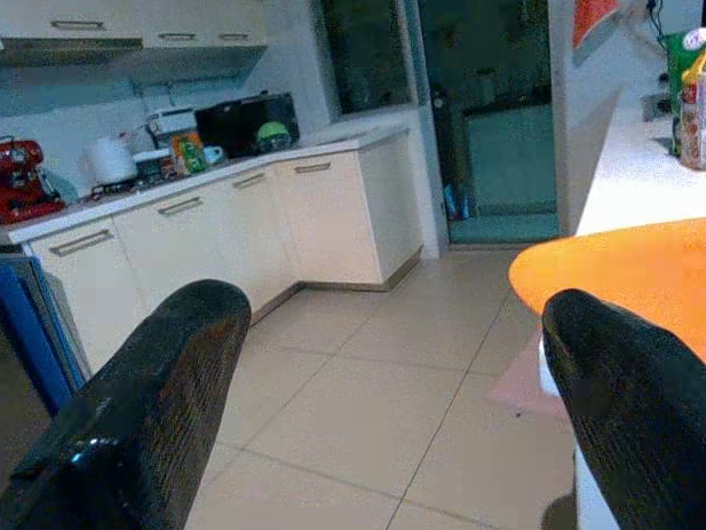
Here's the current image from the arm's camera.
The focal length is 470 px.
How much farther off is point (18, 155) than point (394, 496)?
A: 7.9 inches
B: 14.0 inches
B
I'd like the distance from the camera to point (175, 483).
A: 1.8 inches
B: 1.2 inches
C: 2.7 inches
C
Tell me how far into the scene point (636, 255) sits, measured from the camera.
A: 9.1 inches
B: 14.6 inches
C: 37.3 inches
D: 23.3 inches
B
